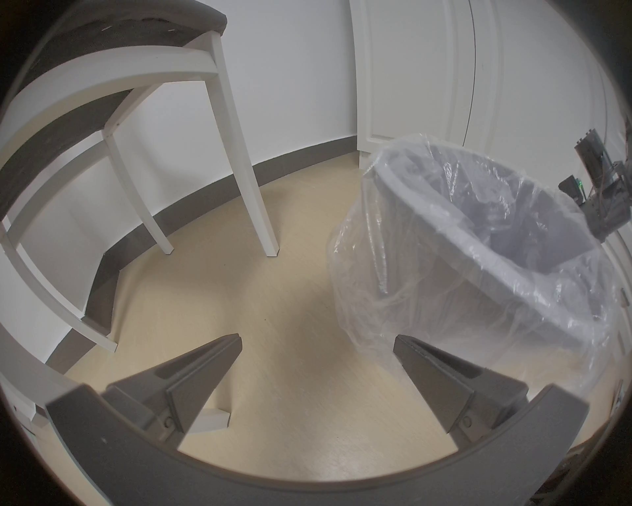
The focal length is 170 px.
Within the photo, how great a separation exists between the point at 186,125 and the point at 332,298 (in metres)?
0.655

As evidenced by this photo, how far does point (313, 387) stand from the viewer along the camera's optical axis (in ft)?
0.656

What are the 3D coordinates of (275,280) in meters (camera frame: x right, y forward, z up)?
(-0.083, 0.336, -0.056)

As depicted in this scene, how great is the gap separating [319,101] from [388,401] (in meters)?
0.972

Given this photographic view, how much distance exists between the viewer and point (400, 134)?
460 millimetres

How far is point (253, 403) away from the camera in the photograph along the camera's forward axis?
0.610 feet

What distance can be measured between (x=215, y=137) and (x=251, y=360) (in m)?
0.649

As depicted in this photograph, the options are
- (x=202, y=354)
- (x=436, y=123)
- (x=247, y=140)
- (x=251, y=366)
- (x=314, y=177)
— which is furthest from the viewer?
(x=314, y=177)

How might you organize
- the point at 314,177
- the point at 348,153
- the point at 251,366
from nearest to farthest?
the point at 251,366 → the point at 314,177 → the point at 348,153

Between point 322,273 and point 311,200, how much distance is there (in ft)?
0.950

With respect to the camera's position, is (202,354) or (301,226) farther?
(301,226)

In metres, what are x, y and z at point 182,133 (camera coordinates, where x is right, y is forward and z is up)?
(-0.421, 0.374, 0.375)

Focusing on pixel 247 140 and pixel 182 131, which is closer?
pixel 182 131

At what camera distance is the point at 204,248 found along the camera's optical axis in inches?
16.83

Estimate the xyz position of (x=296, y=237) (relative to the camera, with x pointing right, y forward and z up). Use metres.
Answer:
(-0.049, 0.421, 0.038)

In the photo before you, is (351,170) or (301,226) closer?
(301,226)

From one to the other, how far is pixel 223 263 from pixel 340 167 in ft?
2.115

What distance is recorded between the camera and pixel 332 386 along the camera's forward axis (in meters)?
0.199

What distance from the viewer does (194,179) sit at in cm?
48.2

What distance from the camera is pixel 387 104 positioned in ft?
1.385

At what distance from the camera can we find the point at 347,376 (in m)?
0.207

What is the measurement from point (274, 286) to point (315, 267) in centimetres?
9.3

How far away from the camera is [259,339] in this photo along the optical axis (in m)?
0.255
